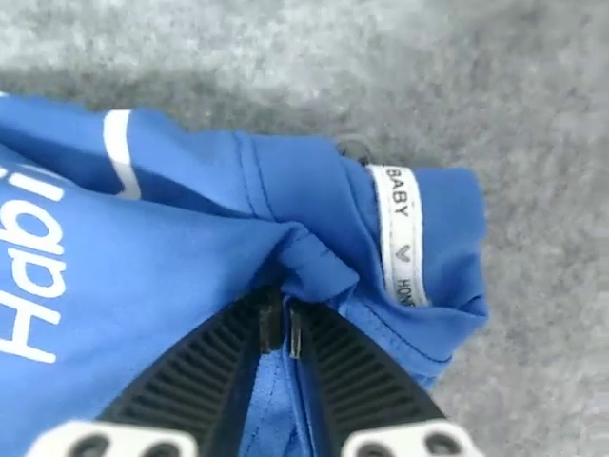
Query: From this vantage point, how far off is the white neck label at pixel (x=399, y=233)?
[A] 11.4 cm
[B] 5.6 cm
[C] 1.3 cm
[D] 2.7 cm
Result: A
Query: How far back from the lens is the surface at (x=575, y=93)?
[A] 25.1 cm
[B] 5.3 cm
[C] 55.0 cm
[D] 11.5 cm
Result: D
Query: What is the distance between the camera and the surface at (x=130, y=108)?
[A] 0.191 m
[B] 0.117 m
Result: B
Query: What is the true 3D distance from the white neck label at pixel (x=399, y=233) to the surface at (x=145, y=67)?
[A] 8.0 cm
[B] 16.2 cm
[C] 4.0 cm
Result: A
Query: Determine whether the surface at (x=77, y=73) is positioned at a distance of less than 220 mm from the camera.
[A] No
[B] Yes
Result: B
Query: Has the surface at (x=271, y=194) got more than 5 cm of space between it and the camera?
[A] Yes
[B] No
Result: A
